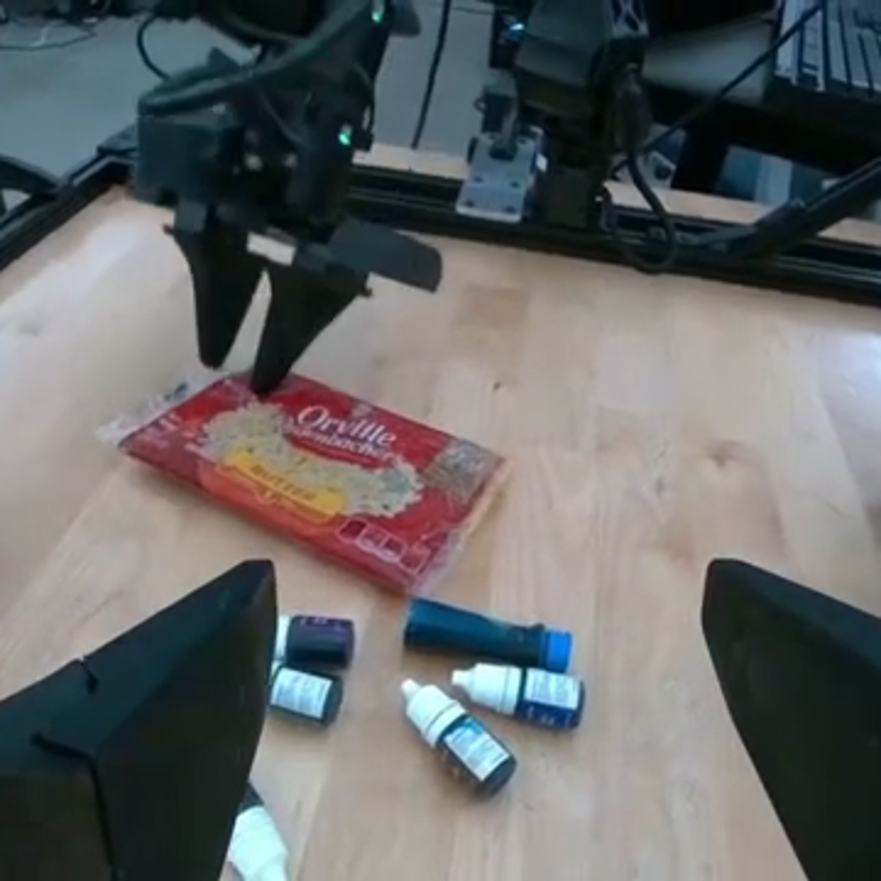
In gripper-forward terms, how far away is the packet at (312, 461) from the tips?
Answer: approx. 10.0 in
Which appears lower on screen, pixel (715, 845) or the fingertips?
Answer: pixel (715, 845)
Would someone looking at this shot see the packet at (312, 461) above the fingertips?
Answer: yes
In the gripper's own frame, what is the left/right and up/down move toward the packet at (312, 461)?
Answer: left 2.4 in and down 3.1 in
